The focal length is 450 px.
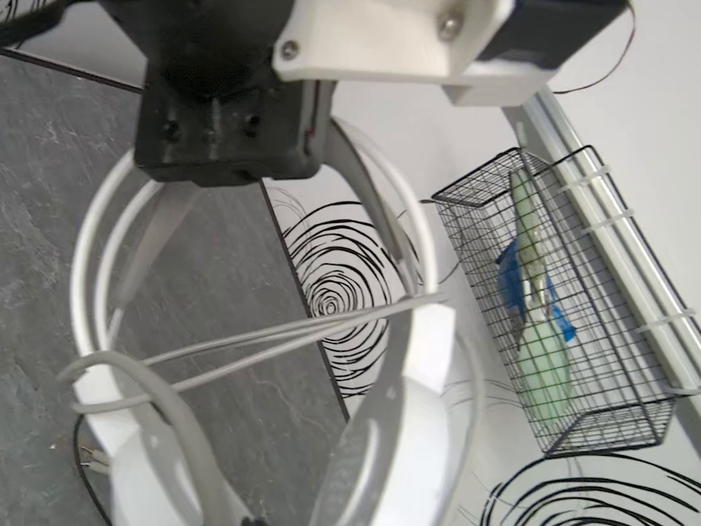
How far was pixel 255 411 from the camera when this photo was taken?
1.925ft

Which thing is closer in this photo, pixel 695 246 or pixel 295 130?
pixel 295 130

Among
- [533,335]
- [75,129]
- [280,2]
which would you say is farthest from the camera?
[75,129]

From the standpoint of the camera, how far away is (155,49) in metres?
0.131

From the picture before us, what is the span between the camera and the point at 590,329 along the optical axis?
0.596 m

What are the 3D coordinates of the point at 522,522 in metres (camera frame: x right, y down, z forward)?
(0.217, 0.326, 0.658)

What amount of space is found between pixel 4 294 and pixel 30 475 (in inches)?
6.72

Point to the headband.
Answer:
[82,266]

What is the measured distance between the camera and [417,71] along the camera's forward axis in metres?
0.152

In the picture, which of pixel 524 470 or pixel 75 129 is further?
pixel 524 470

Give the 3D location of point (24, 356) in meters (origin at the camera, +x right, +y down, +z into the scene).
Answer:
(-0.321, 0.087, 0.371)

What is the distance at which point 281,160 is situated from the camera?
0.146 meters

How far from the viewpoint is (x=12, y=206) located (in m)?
0.422

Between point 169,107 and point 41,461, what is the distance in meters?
0.371

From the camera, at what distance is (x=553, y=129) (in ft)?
2.007

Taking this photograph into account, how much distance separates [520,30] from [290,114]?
0.066m

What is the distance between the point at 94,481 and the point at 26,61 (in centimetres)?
51.3

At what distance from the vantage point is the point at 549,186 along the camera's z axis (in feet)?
2.007
